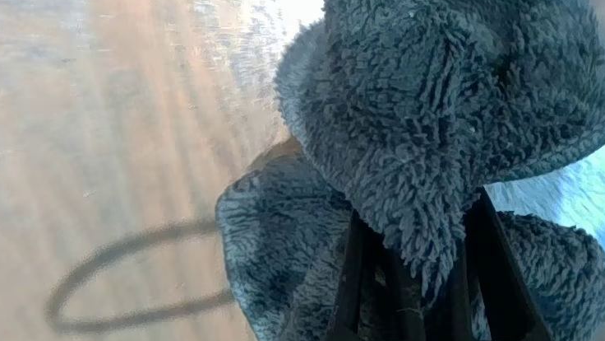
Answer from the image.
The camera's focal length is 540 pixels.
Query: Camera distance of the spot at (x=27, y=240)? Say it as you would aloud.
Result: twenty-two centimetres
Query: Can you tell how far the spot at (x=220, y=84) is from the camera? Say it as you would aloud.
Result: eighteen centimetres
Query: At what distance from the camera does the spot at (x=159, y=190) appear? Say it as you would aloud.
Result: twenty centimetres
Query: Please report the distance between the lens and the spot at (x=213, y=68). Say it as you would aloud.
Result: eighteen centimetres
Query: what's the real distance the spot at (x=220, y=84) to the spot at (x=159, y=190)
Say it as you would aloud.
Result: five centimetres
